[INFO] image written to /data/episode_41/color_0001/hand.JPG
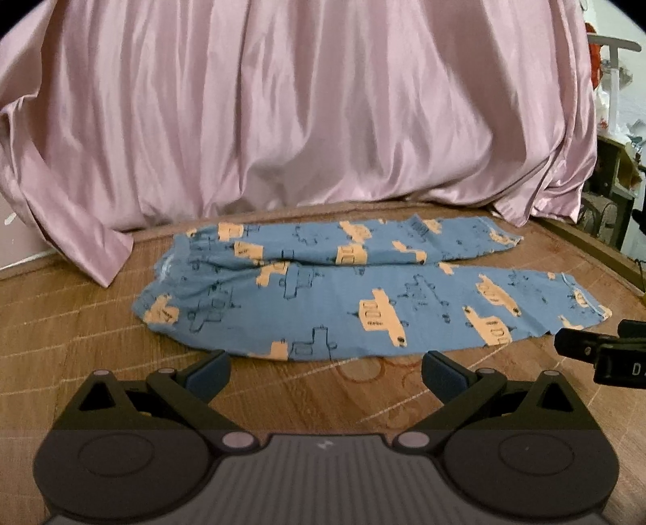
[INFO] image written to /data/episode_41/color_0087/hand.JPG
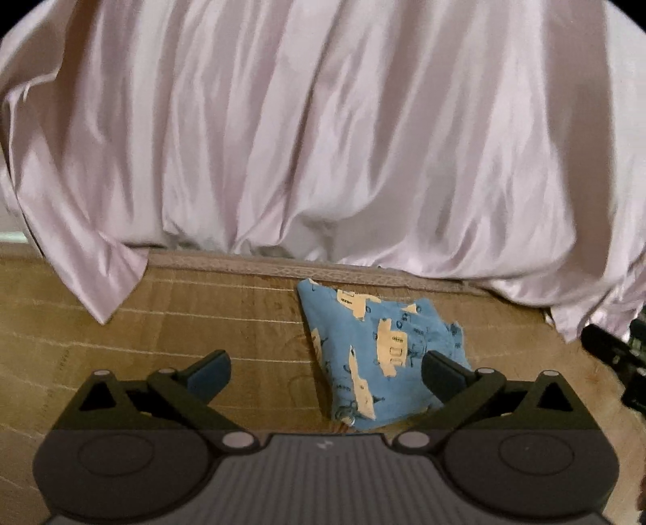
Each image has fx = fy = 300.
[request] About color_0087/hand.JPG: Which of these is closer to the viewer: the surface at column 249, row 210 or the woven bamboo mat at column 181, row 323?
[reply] The woven bamboo mat at column 181, row 323
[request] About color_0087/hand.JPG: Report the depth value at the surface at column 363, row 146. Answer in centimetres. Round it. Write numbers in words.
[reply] Thirty-eight centimetres
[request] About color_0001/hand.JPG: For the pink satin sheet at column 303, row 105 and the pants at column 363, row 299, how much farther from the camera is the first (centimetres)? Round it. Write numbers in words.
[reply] Eleven centimetres
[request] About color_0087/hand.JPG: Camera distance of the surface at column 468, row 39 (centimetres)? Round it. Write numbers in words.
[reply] Thirty centimetres
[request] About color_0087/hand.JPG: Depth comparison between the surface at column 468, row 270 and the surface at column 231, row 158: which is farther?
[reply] The surface at column 468, row 270
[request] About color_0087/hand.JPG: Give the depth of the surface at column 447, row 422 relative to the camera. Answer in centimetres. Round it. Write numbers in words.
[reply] Six centimetres
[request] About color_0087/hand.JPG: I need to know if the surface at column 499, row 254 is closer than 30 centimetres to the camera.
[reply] No
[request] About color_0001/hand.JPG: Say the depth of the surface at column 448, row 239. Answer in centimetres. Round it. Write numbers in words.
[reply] Fifty-two centimetres
